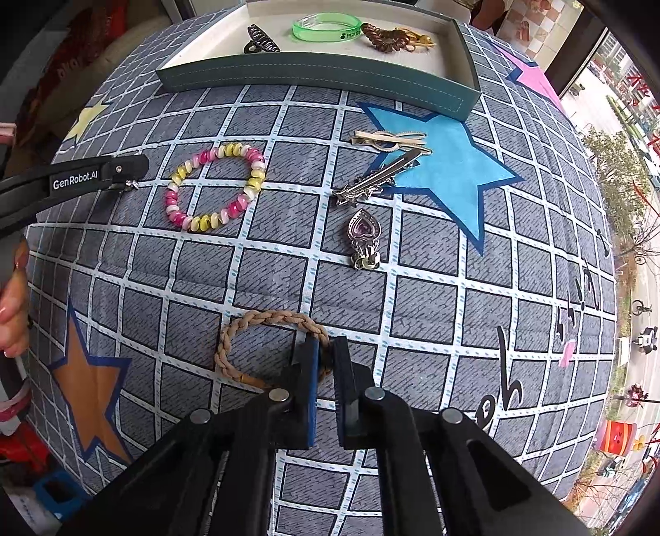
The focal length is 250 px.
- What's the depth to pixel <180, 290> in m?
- 0.14 m
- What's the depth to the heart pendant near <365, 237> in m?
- 0.14 m
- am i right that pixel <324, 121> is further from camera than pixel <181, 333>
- Yes
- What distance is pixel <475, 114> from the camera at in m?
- 0.16 m
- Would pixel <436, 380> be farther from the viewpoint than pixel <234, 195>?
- No
